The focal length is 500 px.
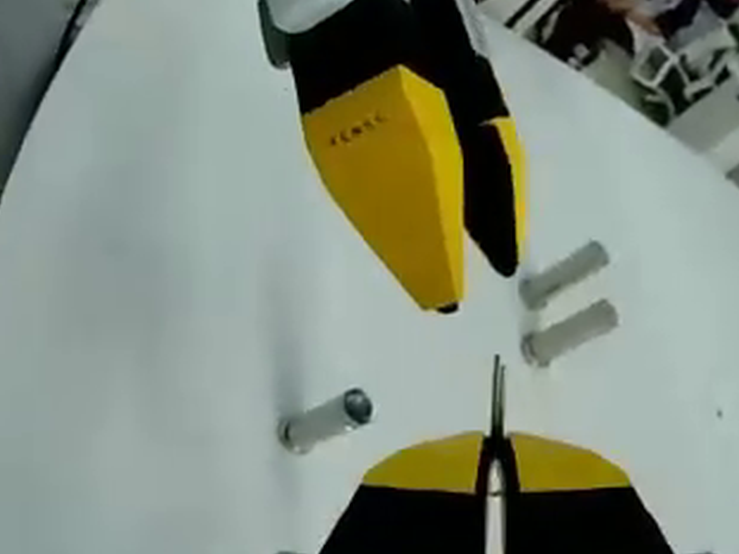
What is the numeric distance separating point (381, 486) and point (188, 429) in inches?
5.42

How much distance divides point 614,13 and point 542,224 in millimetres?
2216

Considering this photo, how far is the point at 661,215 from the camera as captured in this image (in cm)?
55.0

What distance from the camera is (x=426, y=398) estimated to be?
268 millimetres

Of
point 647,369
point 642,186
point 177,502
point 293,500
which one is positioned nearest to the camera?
point 177,502

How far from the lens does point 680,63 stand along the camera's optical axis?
2.647m

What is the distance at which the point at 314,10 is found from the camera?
0.322ft

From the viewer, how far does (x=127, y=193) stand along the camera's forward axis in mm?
230

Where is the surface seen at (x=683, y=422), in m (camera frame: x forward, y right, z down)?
(0.379, 0.271, 0.140)

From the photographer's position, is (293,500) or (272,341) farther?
(272,341)

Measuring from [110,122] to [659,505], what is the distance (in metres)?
0.447

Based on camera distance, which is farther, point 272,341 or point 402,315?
point 402,315

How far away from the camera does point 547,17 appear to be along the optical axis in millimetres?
2067

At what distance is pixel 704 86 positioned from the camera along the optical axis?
272.3 cm

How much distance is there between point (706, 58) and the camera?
2.546 m

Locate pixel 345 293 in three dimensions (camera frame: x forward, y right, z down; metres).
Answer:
(0.274, -0.013, 0.009)

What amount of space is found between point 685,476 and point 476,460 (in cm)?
37.1
